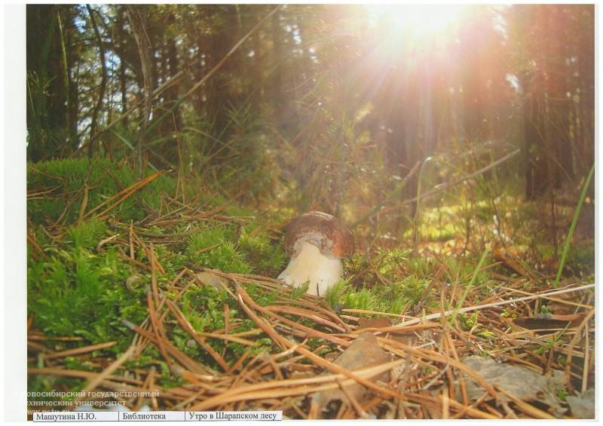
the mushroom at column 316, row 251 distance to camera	0.406 m
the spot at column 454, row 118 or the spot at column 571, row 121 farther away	The spot at column 454, row 118
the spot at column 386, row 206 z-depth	0.564 m
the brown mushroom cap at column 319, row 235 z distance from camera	0.404 m
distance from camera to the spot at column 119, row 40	0.446 m
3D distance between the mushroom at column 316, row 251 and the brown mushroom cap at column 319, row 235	0.014 m
